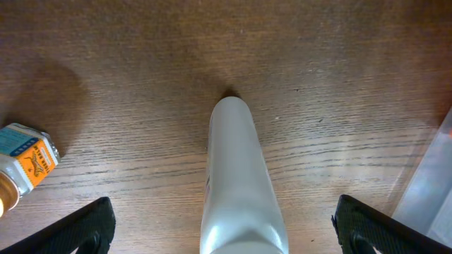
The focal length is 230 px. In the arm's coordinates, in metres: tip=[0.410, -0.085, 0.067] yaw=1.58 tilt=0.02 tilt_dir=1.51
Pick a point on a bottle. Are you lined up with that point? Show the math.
Bottle: pixel (29, 152)
Where the gripper would land: (223, 126)
Error right in the picture ≈ -0.123 m
Error up in the picture ≈ -0.006 m
Picture right, in the arm's axes = (cos(yaw), sin(yaw)) = (cos(1.58), sin(1.58)) = (-0.009, 1.000)
Picture up, in the arm's axes = (-sin(yaw), cos(yaw)) = (-1.000, -0.009)
Move = error right × picture right + error up × picture up = -0.123 × (-0.009, 1.000) + (-0.006) × (-1.000, -0.009) = (0.007, -0.123) m
New position = tip + move = (0.410, -0.085) + (0.007, -0.123) = (0.417, -0.208) m
Distance to move = √(0.007² + (-0.123)²) = 0.123 m
Lined up (within 0.02 m)? 0.123 ≥ 0.02, so no
